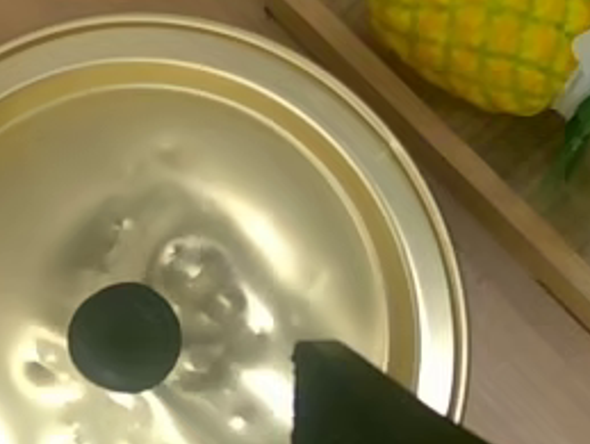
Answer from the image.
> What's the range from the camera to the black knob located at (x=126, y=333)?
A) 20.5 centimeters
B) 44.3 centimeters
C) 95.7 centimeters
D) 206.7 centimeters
A
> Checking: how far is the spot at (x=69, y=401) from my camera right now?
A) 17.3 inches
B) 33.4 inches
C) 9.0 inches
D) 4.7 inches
C
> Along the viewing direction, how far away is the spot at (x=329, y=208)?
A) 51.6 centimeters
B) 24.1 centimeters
B
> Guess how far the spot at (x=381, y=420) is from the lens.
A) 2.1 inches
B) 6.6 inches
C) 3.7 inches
C
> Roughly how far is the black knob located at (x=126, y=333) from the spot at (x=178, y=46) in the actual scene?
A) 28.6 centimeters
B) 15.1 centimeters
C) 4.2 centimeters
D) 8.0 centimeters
D
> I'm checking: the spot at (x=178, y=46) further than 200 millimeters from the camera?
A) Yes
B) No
A
